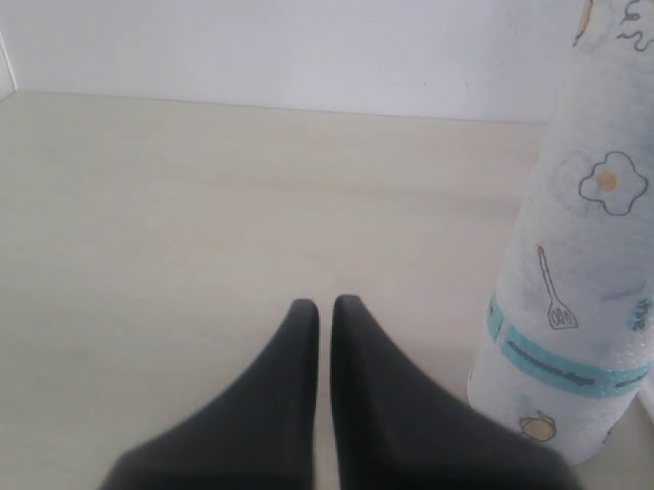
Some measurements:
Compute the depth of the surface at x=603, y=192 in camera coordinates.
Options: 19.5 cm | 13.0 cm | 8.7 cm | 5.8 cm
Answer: 19.5 cm
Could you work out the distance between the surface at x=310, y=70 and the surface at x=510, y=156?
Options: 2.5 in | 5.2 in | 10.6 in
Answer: 10.6 in
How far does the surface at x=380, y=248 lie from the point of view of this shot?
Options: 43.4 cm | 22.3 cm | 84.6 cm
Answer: 43.4 cm
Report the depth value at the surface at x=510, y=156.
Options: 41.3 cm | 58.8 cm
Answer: 58.8 cm
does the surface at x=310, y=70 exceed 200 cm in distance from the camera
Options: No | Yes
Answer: No
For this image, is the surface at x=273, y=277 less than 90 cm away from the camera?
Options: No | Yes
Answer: Yes
